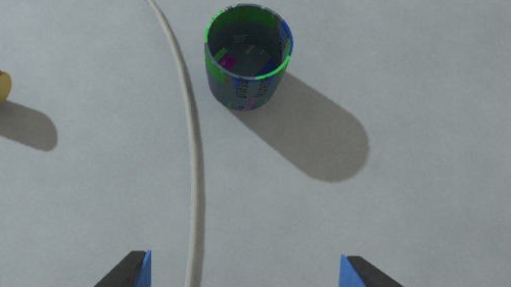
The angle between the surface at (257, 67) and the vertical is 90 deg.
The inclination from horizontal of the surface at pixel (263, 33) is 87 deg.
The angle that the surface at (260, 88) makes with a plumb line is 2 deg.
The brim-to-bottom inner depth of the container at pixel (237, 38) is 2.8cm.
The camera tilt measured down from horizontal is 67 deg.
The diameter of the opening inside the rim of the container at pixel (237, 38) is 3.7cm.
